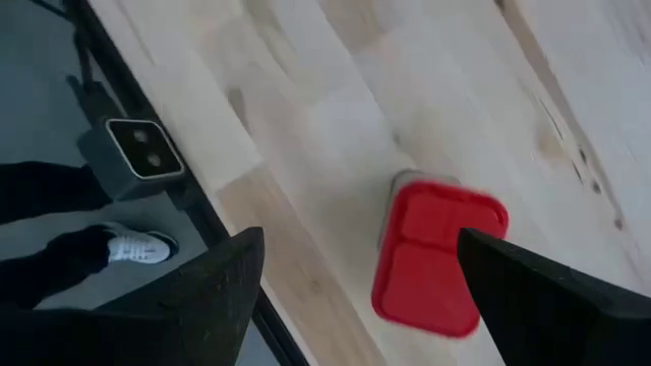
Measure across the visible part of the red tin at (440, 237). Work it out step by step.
Physical size: about 6.6 cm
Edge pixels: (416, 327), (456, 182)
Size in the image = sqrt((456 - 416)^2 + (327 - 182)^2) = 150 px
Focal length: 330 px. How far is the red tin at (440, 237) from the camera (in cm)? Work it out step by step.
Distance from the camera = focal length * physical size / size in the image = 330 * 6.6 / 150 = 14.5 cm
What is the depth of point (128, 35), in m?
0.240
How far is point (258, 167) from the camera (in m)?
0.234
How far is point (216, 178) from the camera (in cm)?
24.1
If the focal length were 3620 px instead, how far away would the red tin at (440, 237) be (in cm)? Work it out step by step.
Distance from the camera = focal length * physical size / size in the image = 3620 * 6.6 / 150 = 159.3 cm
